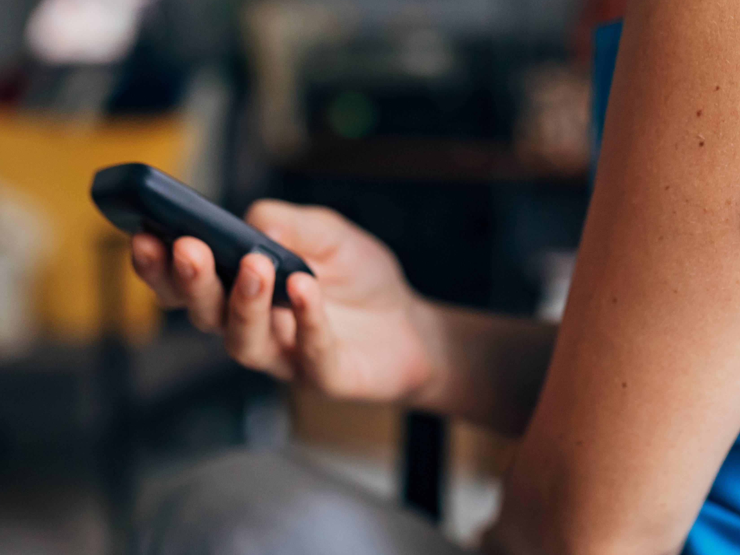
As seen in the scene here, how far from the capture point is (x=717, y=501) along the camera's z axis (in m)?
0.60

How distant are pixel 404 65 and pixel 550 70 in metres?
0.35

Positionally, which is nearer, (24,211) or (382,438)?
(24,211)

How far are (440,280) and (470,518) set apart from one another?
27.0 inches

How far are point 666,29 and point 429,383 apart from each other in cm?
37

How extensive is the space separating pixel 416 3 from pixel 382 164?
2.11ft

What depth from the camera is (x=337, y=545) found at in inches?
28.3

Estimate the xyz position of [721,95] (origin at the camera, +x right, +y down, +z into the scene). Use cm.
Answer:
(14, -8, 45)

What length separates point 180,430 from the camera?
265cm

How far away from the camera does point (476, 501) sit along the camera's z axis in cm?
228

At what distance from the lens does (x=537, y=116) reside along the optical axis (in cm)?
253

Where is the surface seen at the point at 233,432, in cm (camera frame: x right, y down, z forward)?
(-30, 34, 245)

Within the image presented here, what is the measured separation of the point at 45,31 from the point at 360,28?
3.37 ft

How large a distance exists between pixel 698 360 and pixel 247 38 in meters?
2.51

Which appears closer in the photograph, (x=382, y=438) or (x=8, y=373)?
(x=8, y=373)

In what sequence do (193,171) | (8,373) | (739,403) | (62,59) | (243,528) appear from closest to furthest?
1. (739,403)
2. (243,528)
3. (8,373)
4. (193,171)
5. (62,59)

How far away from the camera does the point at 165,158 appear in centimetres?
202

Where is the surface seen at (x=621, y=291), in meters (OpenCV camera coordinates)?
(0.11, 0.01, 0.49)

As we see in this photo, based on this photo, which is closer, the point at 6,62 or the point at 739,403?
the point at 739,403

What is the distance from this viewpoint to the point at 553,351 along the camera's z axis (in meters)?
0.65

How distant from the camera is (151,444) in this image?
8.38 ft

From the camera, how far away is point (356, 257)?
74 centimetres

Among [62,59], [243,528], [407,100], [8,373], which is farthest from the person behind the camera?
[62,59]
